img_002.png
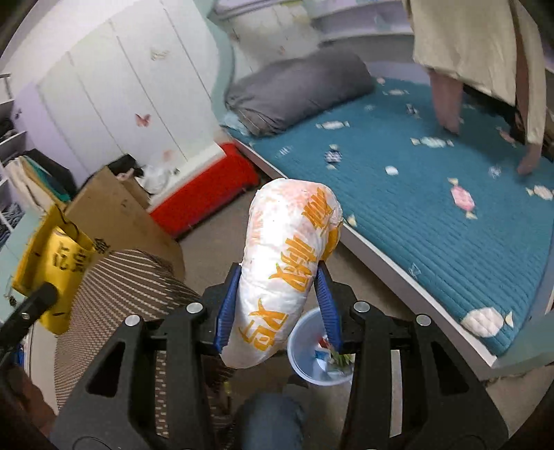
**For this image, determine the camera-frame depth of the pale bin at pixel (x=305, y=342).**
Around 0.62 metres.

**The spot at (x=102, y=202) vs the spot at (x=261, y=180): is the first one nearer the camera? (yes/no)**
yes

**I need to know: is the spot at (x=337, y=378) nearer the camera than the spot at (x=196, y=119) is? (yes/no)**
yes

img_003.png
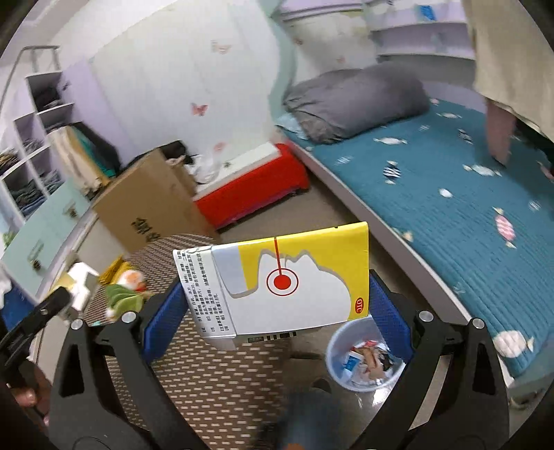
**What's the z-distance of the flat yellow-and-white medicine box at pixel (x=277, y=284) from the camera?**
Looks like 0.09 metres.

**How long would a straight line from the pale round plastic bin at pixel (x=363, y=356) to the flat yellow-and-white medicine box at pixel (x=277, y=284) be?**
roughly 0.79 metres

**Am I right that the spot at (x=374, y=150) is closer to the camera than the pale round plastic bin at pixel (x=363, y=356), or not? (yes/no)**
no

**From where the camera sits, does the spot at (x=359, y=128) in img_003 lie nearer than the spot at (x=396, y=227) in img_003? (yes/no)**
no

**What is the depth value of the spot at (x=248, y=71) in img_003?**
1.32 metres or so.

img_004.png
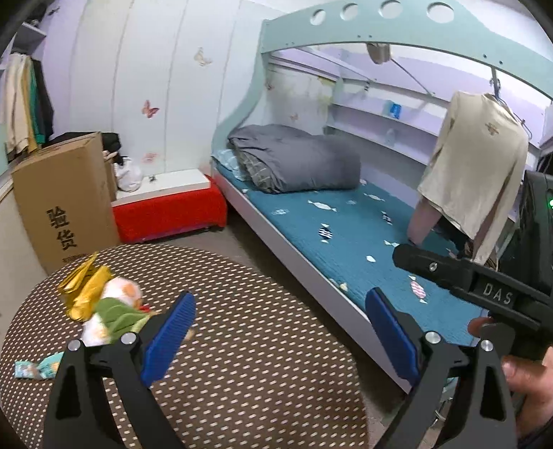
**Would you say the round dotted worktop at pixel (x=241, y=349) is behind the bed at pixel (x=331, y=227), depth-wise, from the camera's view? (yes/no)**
no

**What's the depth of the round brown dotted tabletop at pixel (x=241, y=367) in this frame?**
0.22 metres.

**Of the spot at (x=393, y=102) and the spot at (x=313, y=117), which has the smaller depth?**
The spot at (x=393, y=102) is closer to the camera.

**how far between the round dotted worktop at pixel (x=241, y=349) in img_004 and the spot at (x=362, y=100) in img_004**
Roughly 2.09 metres.

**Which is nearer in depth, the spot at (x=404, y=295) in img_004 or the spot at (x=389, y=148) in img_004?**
The spot at (x=404, y=295) in img_004, I think.

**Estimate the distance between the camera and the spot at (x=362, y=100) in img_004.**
1.66 metres or so.

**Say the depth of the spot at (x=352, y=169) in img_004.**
I'd say 1.49 metres.

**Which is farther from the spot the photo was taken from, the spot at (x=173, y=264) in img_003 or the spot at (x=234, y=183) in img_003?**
That would be the spot at (x=234, y=183) in img_003.

